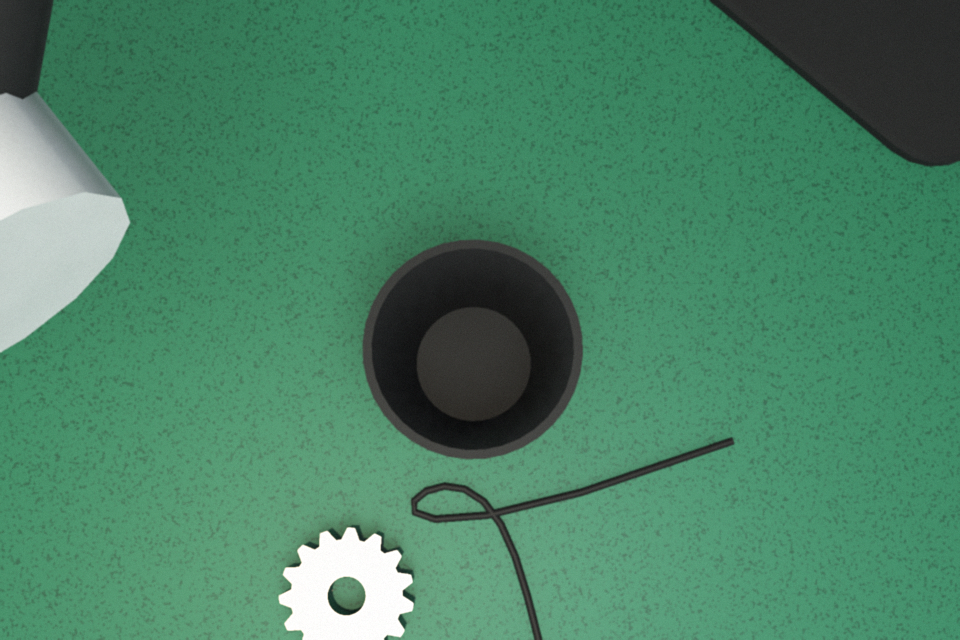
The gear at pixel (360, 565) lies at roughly 41 cm from the camera.
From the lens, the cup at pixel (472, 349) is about 43 cm away.
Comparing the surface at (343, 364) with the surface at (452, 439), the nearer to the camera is the surface at (452, 439).
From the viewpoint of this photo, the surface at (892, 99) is 44 cm away.
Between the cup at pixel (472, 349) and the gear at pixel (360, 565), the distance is 9 cm.
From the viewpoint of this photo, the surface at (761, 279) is 44 cm away.
